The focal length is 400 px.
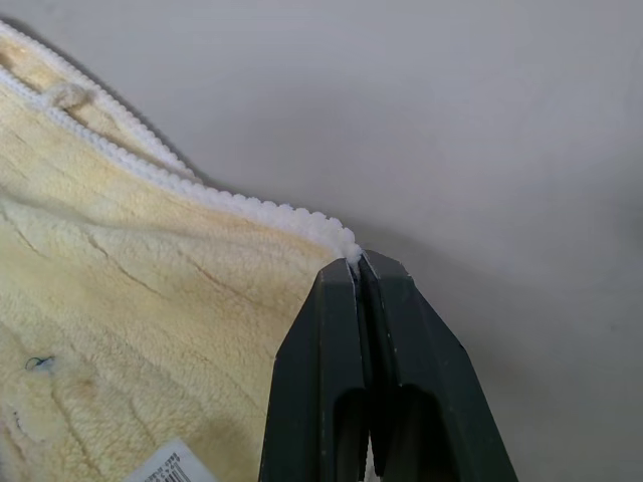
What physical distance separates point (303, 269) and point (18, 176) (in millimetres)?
143

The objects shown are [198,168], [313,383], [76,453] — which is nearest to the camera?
[313,383]

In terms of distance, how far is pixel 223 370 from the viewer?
10.8 centimetres

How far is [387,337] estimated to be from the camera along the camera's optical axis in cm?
6.5

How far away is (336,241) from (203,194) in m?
0.06

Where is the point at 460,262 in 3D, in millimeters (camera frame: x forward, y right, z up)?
(129, 46, -8)

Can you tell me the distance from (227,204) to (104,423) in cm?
7.3

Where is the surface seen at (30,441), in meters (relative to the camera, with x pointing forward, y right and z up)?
(0.115, -0.085, -0.060)

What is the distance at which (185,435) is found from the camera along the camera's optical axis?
104 mm

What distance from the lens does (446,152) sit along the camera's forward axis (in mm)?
148

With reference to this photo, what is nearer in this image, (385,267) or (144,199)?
(385,267)

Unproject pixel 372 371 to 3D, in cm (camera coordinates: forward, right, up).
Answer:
(6.7, 0.9, -2.2)

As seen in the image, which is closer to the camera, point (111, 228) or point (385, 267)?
point (385, 267)

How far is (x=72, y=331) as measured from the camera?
12.8 centimetres

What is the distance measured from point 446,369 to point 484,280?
0.07 m

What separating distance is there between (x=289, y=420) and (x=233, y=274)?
0.218 feet

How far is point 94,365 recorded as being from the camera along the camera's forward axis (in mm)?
120

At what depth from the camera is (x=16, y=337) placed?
0.437 ft

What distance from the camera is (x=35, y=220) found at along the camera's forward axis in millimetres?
153

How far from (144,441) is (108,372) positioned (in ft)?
0.08

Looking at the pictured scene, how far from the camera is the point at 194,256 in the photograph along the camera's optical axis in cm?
12.5

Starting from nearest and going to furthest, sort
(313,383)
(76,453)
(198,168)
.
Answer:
(313,383) → (76,453) → (198,168)
